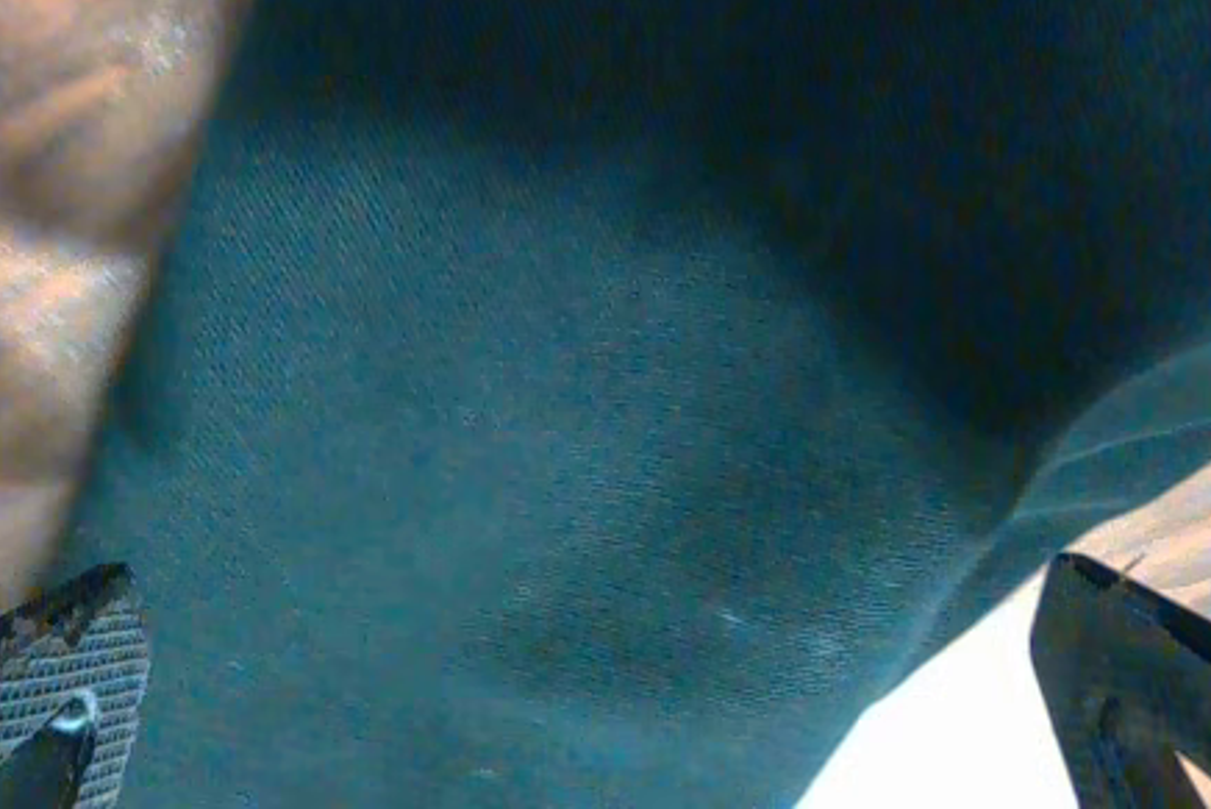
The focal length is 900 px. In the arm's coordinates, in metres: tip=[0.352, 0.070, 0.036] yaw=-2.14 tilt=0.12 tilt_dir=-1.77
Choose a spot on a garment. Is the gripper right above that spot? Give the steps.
Garment: pixel (834, 168)
Going straight down, the gripper lands at: (552, 437)
Error right in the picture: about 0.037 m
Error up in the picture: about 0.041 m
Picture right, in the arm's axes = (cos(yaw), sin(yaw)) = (cos(-2.14), sin(-2.14)) = (-0.539, -0.842)
Picture up, in the arm's axes = (-sin(yaw), cos(yaw)) = (0.842, -0.539)
Move = error right * picture right + error up * picture up = 0.037 * (-0.539, -0.842) + 0.041 * (0.842, -0.539) = (0.015, -0.053) m
Goal = tip + move = (0.352, 0.070) + (0.015, -0.053) = (0.367, 0.017) m
Distance to move = sqrt(0.015^2 + (-0.053)^2) = 0.055 m
Lined up (within 0.02 m)? 0.055 >= 0.02, so no
